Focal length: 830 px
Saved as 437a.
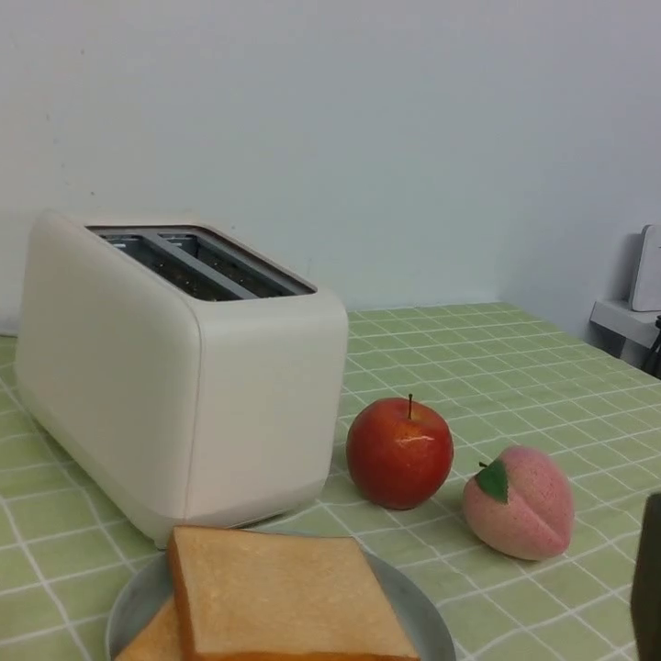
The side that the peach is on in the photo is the right.
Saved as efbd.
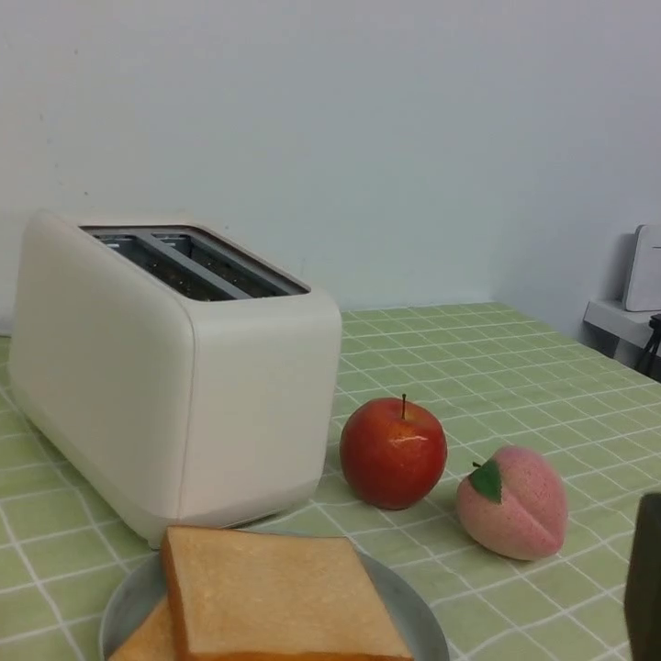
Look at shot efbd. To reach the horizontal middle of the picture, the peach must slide left.
